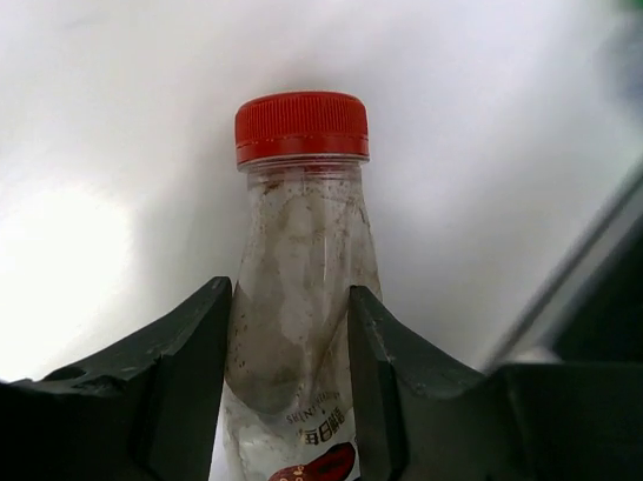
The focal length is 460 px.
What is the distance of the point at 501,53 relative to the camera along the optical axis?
0.181 m

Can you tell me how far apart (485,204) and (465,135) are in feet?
0.092

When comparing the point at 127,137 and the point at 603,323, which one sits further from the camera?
the point at 603,323

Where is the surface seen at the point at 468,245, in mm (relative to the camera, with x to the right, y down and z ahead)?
(58, 2, 184)

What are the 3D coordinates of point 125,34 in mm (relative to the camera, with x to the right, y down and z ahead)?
(-63, -66, 145)

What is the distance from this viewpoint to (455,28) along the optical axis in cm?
17.5

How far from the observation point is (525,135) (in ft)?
0.613

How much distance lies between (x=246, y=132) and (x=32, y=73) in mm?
71

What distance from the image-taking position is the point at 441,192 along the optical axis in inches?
7.04

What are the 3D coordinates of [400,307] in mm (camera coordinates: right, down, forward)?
(30, 26, 178)

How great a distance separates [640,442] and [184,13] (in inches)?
6.34

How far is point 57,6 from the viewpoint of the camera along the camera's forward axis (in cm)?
13.9

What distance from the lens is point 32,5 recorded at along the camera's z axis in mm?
137

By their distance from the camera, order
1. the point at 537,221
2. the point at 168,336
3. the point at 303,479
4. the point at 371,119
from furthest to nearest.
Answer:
the point at 537,221 > the point at 371,119 > the point at 303,479 > the point at 168,336

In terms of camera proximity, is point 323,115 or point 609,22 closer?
point 323,115

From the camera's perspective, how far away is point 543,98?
188mm

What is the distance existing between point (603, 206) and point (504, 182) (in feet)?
0.165

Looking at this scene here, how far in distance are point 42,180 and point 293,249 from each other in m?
0.083

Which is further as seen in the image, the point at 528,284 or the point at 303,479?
the point at 528,284

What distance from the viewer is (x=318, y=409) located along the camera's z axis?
4.93 inches

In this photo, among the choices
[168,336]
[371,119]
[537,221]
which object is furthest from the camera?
[537,221]

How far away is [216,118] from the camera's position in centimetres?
15.4

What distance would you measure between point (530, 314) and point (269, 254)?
12.2 centimetres
